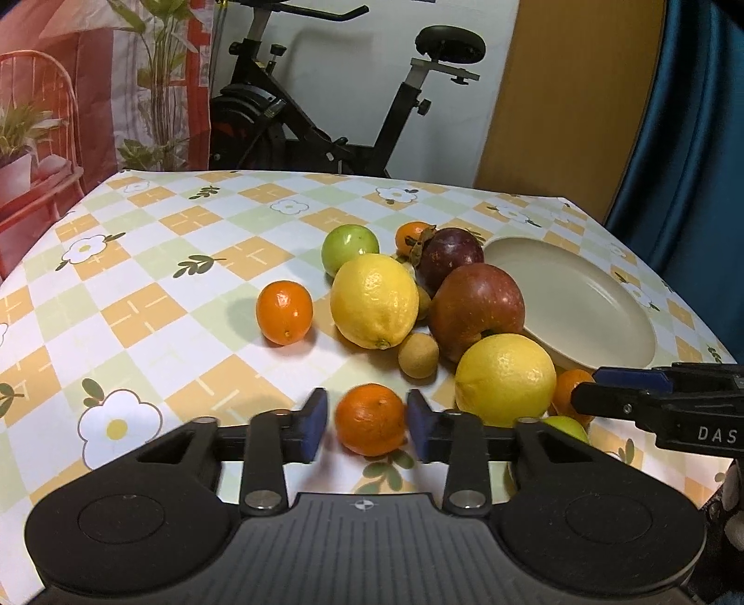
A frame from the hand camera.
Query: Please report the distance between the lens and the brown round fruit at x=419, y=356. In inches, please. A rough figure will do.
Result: About 8 in
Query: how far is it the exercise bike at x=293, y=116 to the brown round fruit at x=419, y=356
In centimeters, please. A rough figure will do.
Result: About 108 cm
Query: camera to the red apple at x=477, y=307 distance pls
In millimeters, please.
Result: About 197 mm
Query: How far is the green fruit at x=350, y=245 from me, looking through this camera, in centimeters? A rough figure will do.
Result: About 26 cm
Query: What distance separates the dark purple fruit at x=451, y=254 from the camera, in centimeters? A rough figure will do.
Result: About 25 cm
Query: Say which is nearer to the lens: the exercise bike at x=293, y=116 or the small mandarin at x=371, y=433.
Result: The small mandarin
